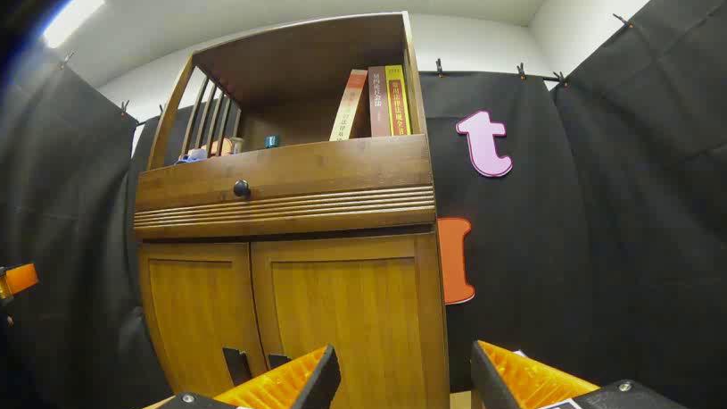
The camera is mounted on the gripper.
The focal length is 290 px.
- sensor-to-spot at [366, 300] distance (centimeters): 38
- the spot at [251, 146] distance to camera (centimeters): 93
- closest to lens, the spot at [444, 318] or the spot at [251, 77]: spot at [444, 318]
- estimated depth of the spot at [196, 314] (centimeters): 42
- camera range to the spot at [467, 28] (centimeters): 199
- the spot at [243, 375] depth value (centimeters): 36
